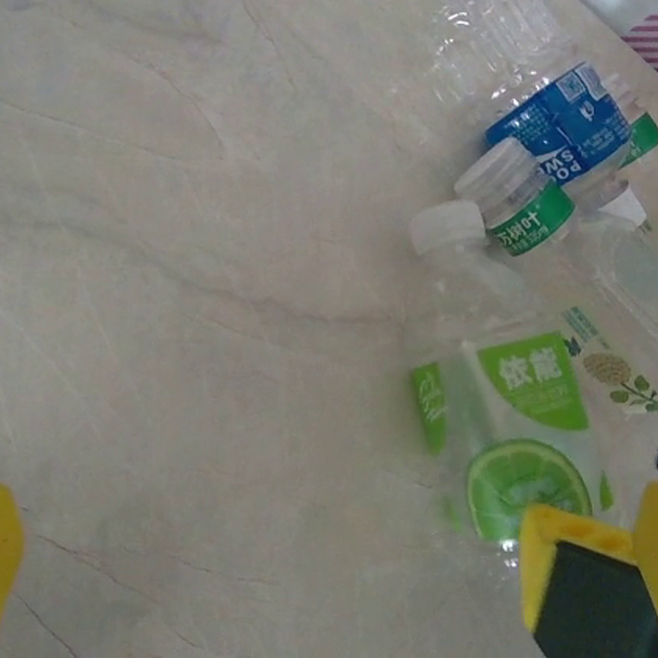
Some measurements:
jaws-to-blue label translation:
4.9 inches right; 0.4 inches up; 9.4 inches forward
